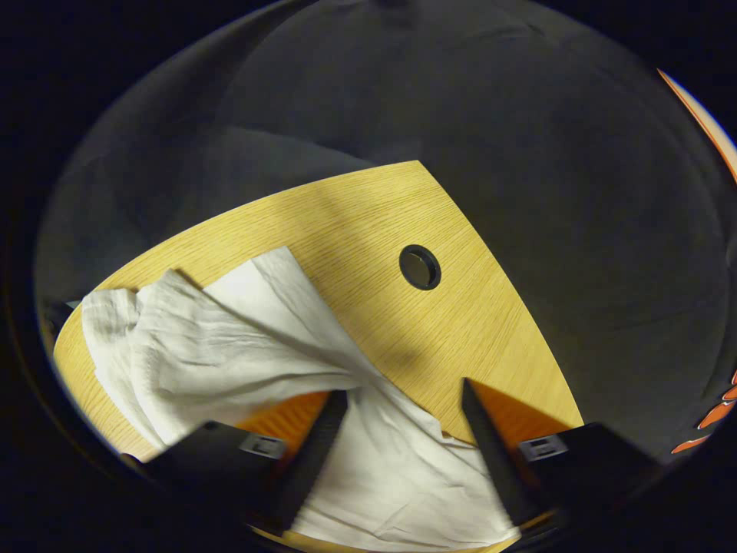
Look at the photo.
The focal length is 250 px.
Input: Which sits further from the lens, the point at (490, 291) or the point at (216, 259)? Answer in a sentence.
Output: Of the point at (216, 259) and the point at (490, 291), the more distant from the viewpoint is the point at (490, 291).
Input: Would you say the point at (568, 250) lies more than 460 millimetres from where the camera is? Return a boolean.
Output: false
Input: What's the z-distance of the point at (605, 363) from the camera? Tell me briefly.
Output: The depth of the point at (605, 363) is 252 millimetres.
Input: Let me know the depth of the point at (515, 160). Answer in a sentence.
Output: Along the camera's viewing axis, the point at (515, 160) is 231 millimetres out.
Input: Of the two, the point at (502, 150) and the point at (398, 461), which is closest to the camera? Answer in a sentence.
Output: The point at (502, 150) and the point at (398, 461) differ in depth, and the closer of them is the point at (398, 461).
